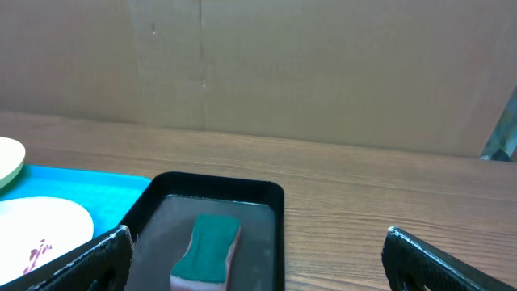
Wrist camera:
Input: I want to add a text label beside the sponge @ (199, 272) on its side away from the gripper. Should it go to the left or right of the sponge @ (199, 272)?
Output: left
Input: If the gripper and the sponge @ (199, 272) were listed in the camera's left-to-right order, would the sponge @ (199, 272) come last?
Output: no
